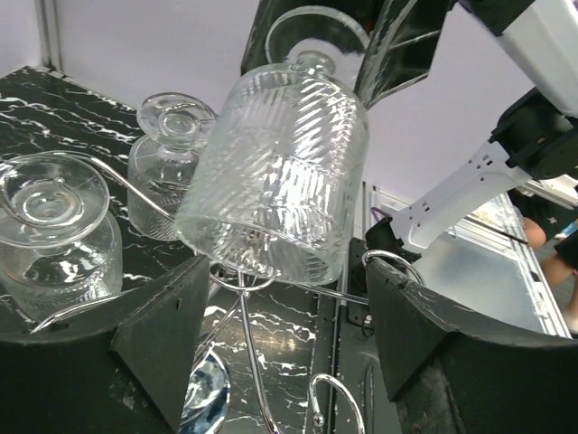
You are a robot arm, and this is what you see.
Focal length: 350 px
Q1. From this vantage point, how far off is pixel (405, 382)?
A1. The depth is 9.9 cm.

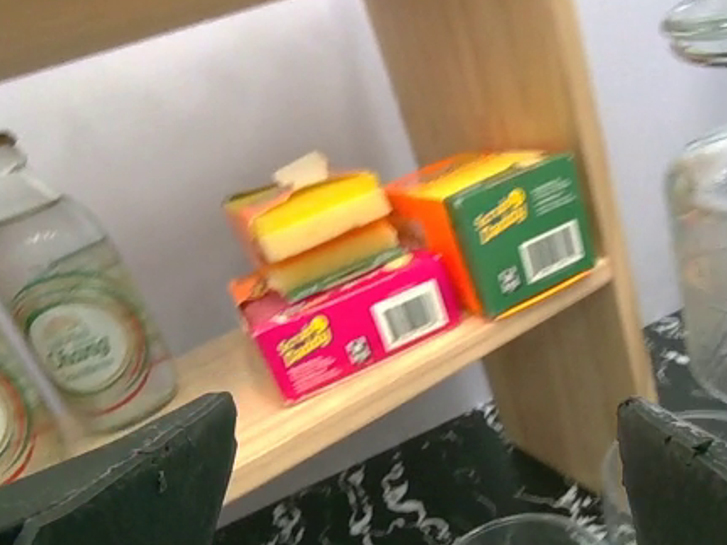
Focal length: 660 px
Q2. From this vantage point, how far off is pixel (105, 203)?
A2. The depth is 55.5 cm.

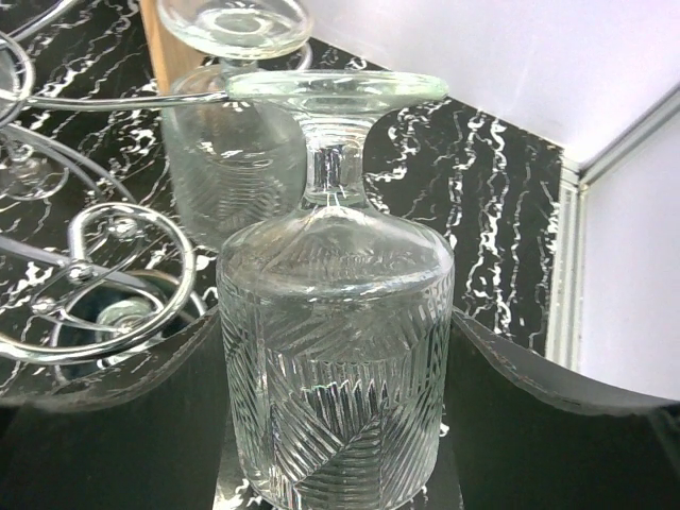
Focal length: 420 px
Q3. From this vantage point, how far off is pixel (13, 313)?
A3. The depth is 40.2 cm.

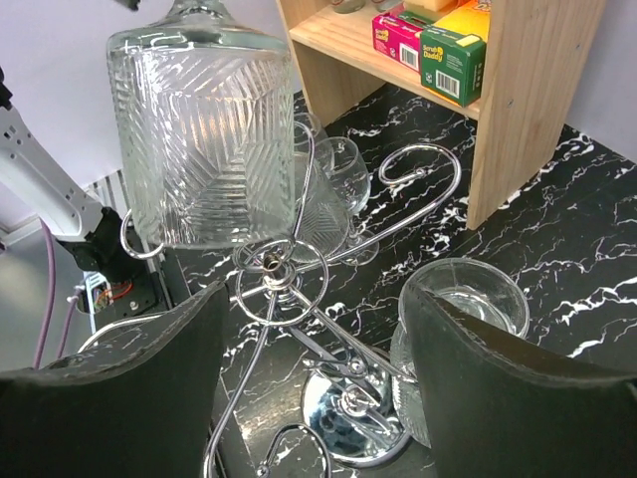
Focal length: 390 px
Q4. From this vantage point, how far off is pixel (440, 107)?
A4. The depth is 77.1 cm.

